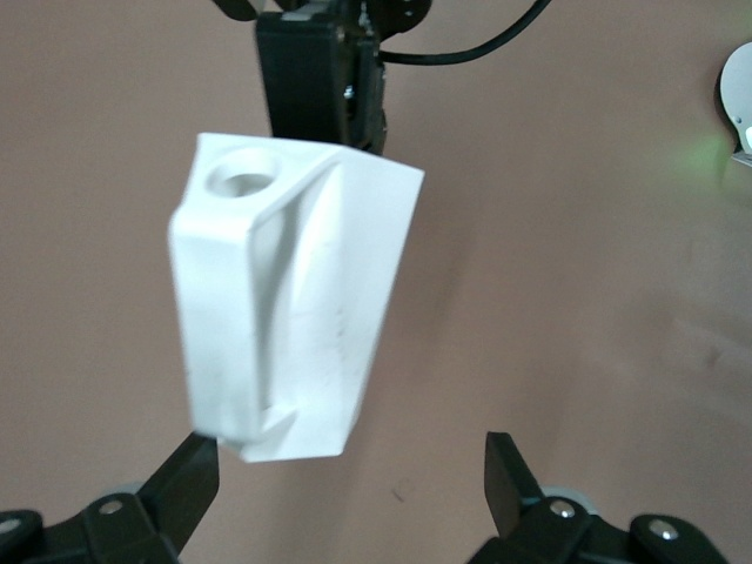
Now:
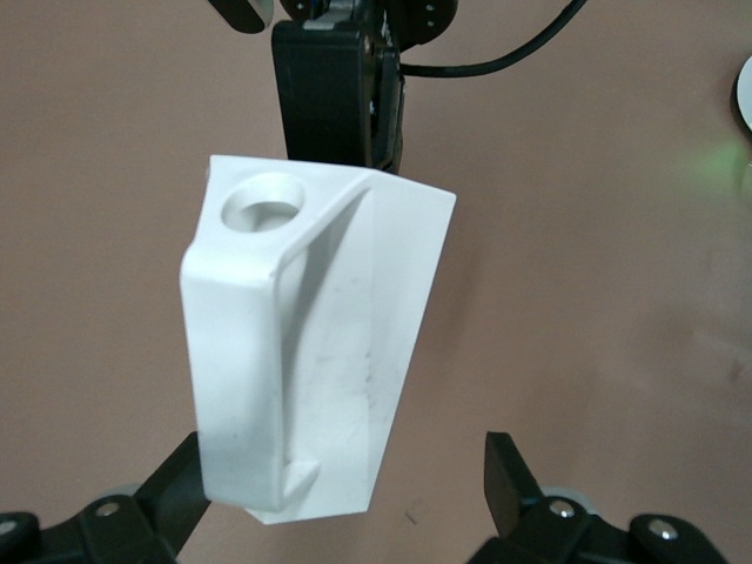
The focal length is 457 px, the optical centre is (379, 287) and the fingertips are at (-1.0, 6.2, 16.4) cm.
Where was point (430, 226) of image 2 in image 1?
[397, 199]
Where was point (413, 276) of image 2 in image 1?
[382, 244]
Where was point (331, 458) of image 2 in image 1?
[307, 405]
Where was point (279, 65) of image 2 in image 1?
[262, 52]
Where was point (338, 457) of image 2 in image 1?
[314, 404]
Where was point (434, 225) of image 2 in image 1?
[401, 198]
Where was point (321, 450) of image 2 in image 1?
[298, 397]
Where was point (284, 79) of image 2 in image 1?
[267, 65]
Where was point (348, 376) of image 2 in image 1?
[321, 331]
